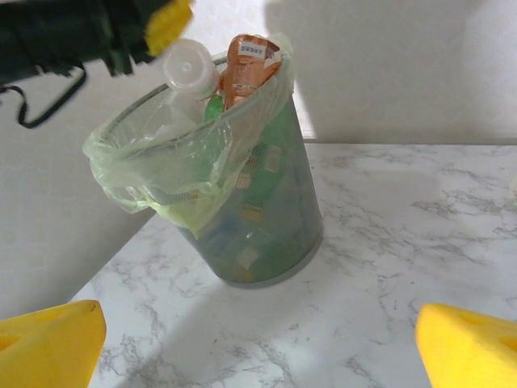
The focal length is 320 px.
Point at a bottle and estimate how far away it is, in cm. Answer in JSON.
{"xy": [243, 88], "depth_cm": 33.8}
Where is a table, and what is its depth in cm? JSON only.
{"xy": [388, 267], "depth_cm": 44.2}
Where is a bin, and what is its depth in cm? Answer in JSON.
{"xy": [279, 234], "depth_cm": 43.1}
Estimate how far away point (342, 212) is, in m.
0.55
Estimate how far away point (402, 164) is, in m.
0.59
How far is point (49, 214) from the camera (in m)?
0.66
